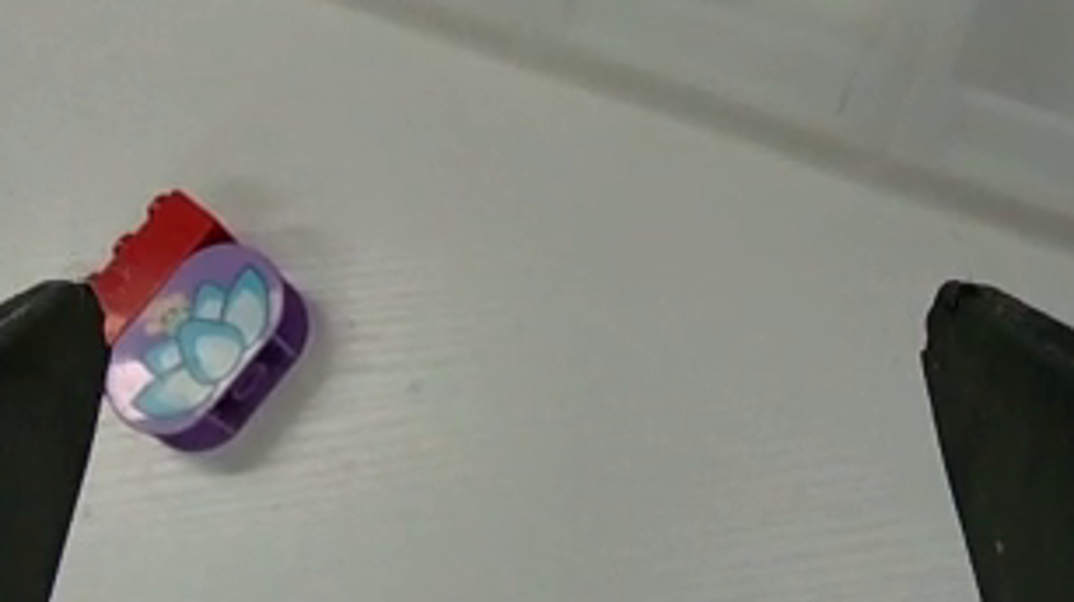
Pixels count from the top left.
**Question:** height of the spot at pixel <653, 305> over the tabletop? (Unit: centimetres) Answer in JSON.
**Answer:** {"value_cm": 0.0}

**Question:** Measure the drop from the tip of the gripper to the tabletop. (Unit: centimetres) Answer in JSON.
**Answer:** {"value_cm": 27.6}

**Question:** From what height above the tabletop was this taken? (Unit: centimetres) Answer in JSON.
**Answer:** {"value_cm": 42.0}

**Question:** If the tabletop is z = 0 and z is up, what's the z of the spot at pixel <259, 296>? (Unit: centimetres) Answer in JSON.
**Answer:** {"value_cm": 3.1}

